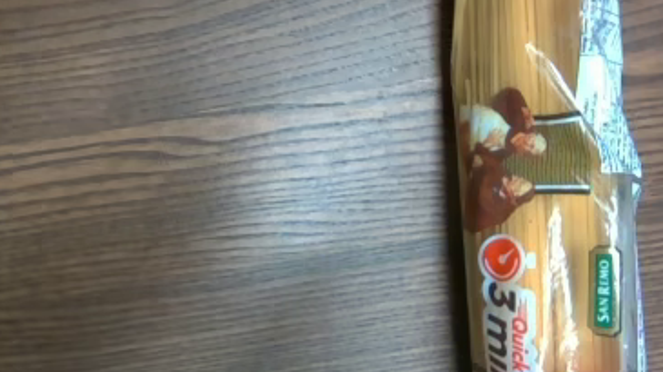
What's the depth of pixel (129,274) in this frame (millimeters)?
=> 257 mm
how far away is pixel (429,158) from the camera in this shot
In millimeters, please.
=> 277 mm
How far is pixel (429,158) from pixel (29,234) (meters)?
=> 0.184 m
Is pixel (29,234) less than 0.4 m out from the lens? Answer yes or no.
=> yes
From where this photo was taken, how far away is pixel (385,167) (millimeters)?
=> 274 mm
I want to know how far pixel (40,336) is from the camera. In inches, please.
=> 9.9 in
